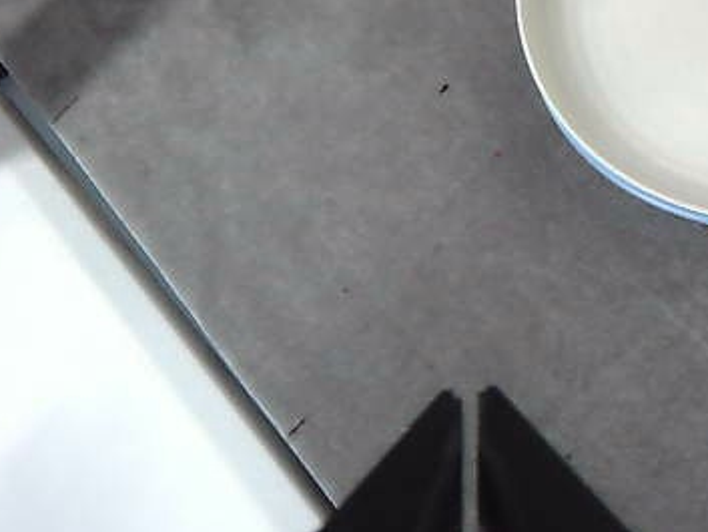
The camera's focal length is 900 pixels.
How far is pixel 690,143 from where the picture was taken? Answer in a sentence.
The image puts pixel 690,143 at a depth of 33.1 cm.
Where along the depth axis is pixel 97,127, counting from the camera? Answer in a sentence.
The camera depth at pixel 97,127 is 47.4 cm.
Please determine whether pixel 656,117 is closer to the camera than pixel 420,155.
Yes.
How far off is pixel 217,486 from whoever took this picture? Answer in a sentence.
From the viewpoint of this photo, pixel 217,486 is 38.7 cm away.
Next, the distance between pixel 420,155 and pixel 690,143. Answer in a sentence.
distance from pixel 420,155 to pixel 690,143 is roughly 11.6 cm
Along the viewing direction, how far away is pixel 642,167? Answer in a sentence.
In this image, the depth of pixel 642,167 is roughly 32.8 cm.
